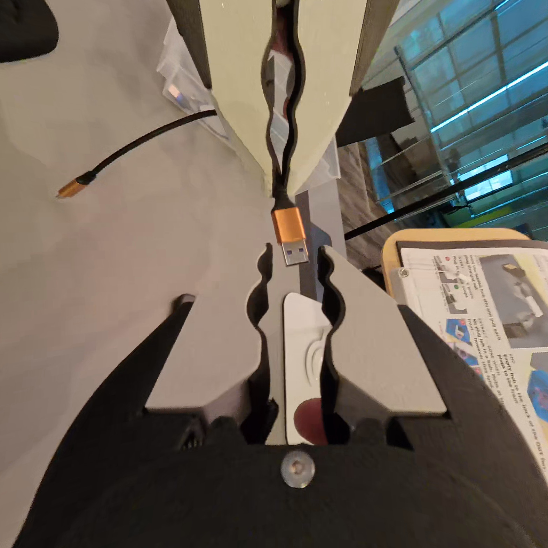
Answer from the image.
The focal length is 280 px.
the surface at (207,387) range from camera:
6.9 cm.
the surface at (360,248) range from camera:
282.4 cm.
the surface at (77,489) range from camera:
5.3 cm.
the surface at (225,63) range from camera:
11.4 cm.
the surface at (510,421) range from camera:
5.7 cm.
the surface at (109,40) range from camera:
35.1 cm.
